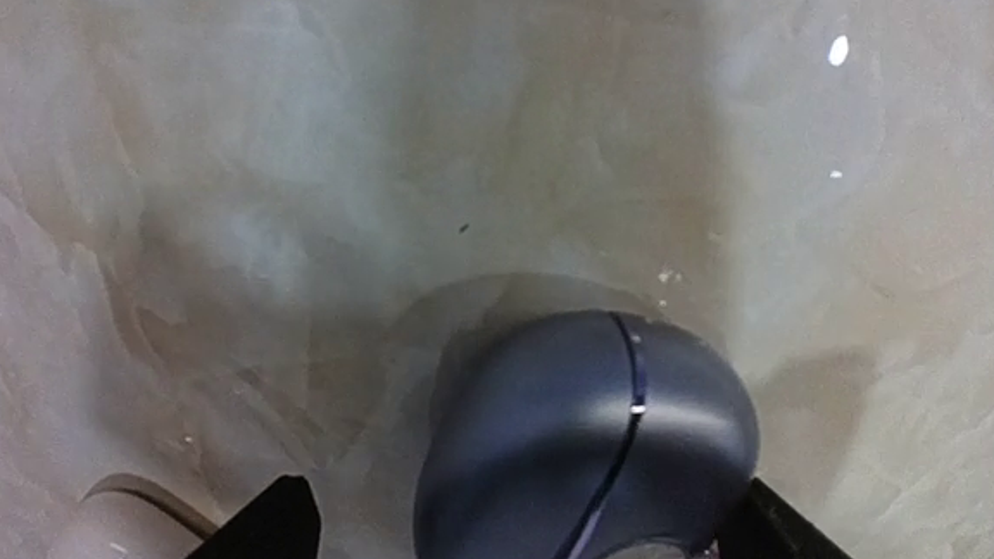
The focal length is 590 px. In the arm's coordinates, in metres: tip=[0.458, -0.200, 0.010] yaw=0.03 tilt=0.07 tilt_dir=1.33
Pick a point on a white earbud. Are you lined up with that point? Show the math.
White earbud: pixel (123, 539)
Where the gripper would land: (516, 514)
Gap right in the image ≈ -0.082 m
Gap up in the image ≈ -0.015 m
Image right, in the arm's axes = (cos(yaw), sin(yaw)) = (cos(0.03), sin(0.03)) = (1.000, 0.030)
Image up, in the arm's axes = (-sin(yaw), cos(yaw)) = (-0.030, 1.000)
Move = gap right * image right + gap up * image up = -0.082 * (1.000, 0.030) + (-0.015) * (-0.030, 1.000) = (-0.082, -0.017) m
Goal = tip + move = (0.458, -0.200) + (-0.082, -0.017) = (0.376, -0.217) m
Distance to move = sqrt((-0.082)^2 + (-0.017)^2) = 0.084 m
Lined up (within 0.02 m)? 0.084 >= 0.02, so no
